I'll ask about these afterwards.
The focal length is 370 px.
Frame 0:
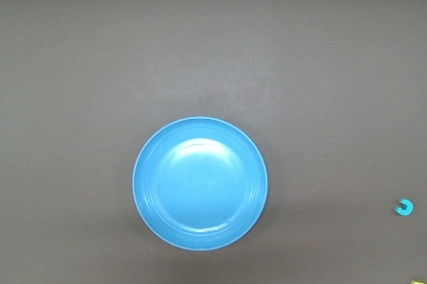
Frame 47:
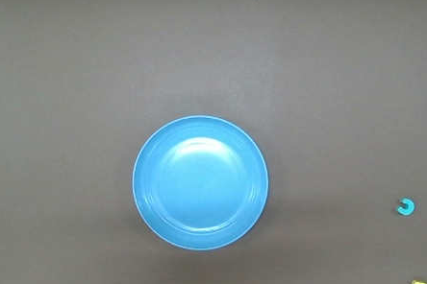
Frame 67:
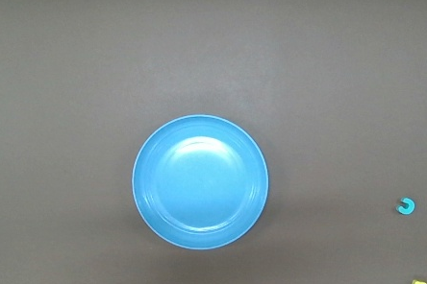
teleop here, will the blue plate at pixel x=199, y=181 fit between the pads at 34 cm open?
yes
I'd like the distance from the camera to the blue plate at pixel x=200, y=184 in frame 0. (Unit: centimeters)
56.4 cm
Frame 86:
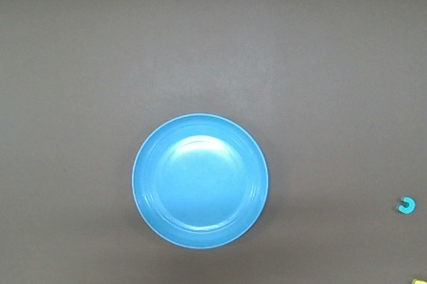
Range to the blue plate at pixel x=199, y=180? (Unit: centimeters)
55.9 cm
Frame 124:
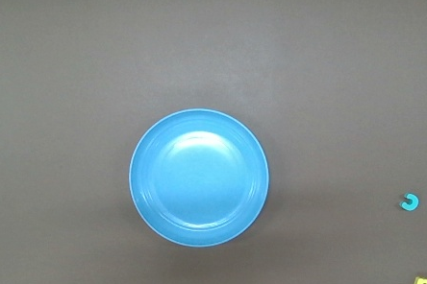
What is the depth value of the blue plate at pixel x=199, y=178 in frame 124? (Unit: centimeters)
54.7 cm
